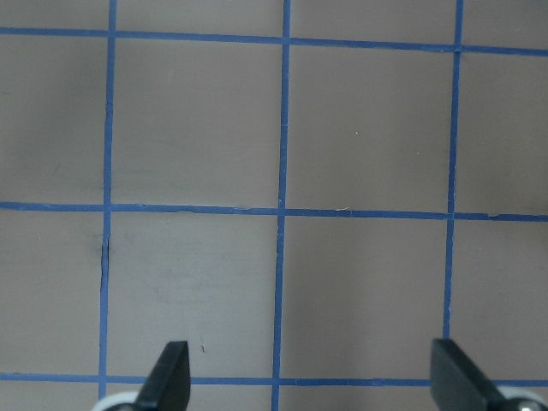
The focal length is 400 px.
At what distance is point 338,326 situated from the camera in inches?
21.99

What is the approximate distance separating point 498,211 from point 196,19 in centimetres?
50.5

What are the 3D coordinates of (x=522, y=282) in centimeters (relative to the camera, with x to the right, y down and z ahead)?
(35.2, 11.1, 56.7)

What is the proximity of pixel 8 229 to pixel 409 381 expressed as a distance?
59.9 cm

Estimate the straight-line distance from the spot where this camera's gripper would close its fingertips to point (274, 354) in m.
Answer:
0.42

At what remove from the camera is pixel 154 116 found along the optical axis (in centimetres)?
54.8

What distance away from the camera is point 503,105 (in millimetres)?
563

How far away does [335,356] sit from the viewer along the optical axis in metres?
0.56

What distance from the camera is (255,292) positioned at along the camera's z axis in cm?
55.5

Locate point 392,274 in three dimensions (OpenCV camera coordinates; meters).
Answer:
(0.163, 0.099, 0.561)

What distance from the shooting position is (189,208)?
1.807ft

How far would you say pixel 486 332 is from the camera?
0.57 meters

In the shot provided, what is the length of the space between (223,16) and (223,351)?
1.531ft

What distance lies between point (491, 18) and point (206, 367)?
63.7 centimetres

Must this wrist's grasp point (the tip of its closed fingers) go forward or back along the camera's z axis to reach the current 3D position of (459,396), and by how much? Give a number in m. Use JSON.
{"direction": "back", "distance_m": 0.038}

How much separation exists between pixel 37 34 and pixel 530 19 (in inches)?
27.30

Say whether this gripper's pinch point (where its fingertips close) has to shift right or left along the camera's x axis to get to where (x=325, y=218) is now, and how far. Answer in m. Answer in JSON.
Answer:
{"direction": "right", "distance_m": 0.056}

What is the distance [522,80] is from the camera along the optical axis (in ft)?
1.85

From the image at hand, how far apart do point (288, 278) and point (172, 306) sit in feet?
0.54

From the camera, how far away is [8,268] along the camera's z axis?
54.2cm

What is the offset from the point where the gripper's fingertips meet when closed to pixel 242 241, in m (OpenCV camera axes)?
(-0.061, -0.008, 0.393)

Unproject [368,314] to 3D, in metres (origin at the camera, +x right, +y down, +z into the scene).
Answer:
(0.128, 0.155, 0.560)
